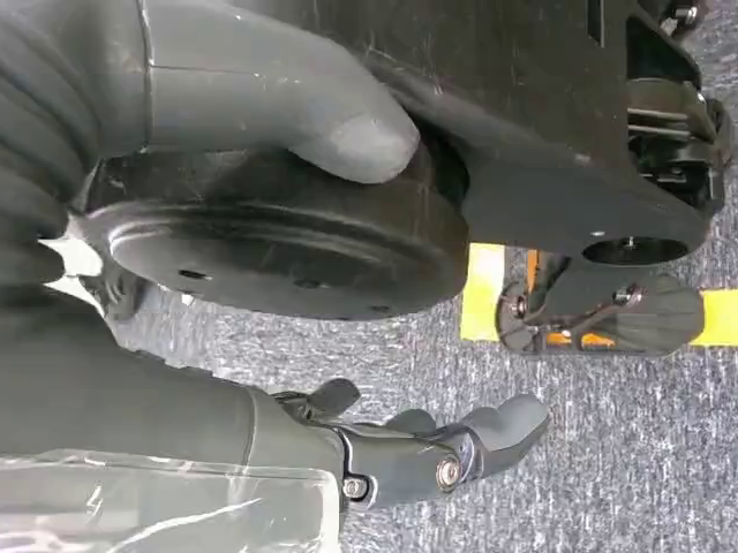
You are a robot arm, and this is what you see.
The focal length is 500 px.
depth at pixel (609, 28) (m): 0.177
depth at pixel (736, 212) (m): 0.518
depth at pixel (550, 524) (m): 0.572
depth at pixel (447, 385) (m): 0.698
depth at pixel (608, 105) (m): 0.169
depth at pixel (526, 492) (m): 0.598
